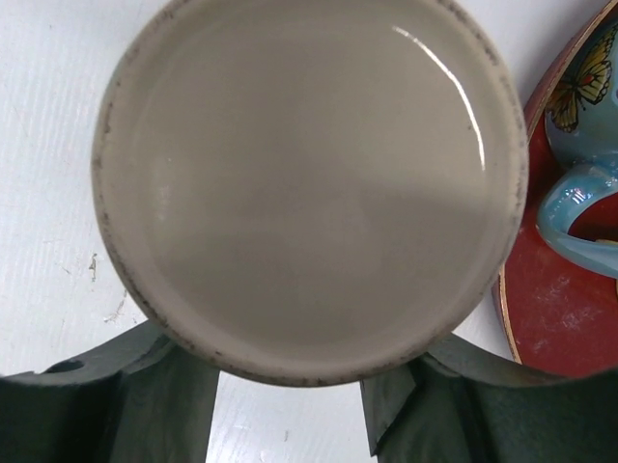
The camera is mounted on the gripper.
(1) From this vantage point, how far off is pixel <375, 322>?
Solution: 7.5 cm
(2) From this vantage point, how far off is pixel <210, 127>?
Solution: 7.1 cm
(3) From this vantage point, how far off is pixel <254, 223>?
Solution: 7.4 cm
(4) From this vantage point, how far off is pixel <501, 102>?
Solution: 7.1 cm
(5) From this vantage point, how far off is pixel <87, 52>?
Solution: 18.3 cm
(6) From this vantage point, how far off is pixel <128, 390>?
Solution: 6.0 cm
